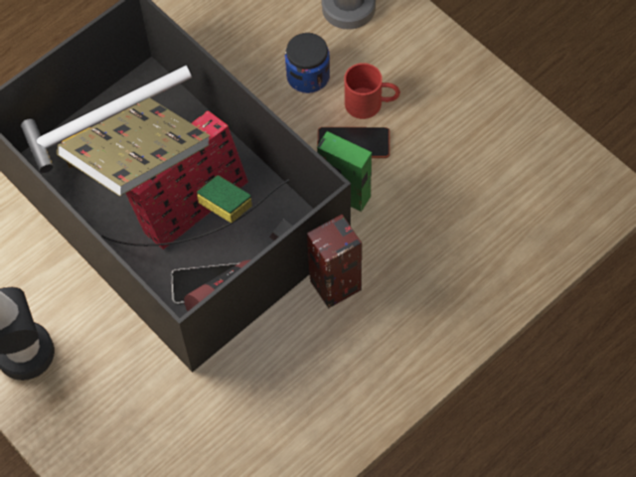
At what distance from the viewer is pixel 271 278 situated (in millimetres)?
2593

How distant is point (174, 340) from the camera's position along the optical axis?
256.1 cm

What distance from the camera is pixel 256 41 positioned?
2969 millimetres

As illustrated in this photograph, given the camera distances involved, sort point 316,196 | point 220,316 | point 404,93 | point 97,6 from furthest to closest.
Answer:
point 97,6
point 404,93
point 316,196
point 220,316

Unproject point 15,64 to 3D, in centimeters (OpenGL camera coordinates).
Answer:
(-83.3, 48.0, -394.0)

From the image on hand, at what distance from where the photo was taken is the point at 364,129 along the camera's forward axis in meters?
2.853

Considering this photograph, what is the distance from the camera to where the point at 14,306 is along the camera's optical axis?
8.139 ft

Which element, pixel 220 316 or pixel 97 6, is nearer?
pixel 220 316

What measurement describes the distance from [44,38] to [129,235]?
1394mm

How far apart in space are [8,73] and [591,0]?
1629 millimetres

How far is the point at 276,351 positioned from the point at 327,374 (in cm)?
10.4

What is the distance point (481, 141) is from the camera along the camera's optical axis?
2.844 metres

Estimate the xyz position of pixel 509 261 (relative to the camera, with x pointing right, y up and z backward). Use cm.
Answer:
(36.3, -4.4, -271.8)

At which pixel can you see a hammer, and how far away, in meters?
[94,117], 2.702 meters

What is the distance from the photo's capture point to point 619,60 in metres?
3.900

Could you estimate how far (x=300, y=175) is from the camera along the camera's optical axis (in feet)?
8.895

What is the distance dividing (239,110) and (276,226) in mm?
232

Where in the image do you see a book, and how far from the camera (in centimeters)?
[133, 146], 258.8 centimeters

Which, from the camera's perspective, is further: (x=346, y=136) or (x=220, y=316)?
(x=346, y=136)
